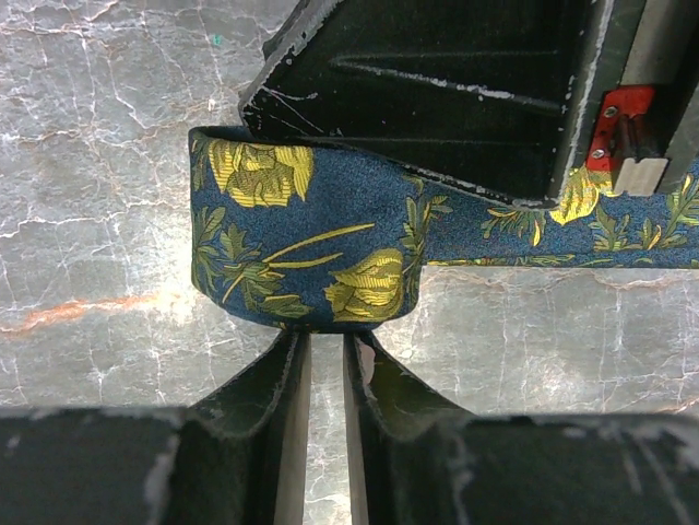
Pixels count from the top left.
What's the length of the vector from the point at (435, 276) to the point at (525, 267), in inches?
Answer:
1.3
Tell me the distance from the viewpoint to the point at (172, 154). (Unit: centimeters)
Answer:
14.6
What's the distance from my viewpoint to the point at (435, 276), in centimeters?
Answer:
16.6
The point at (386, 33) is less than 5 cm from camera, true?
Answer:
no
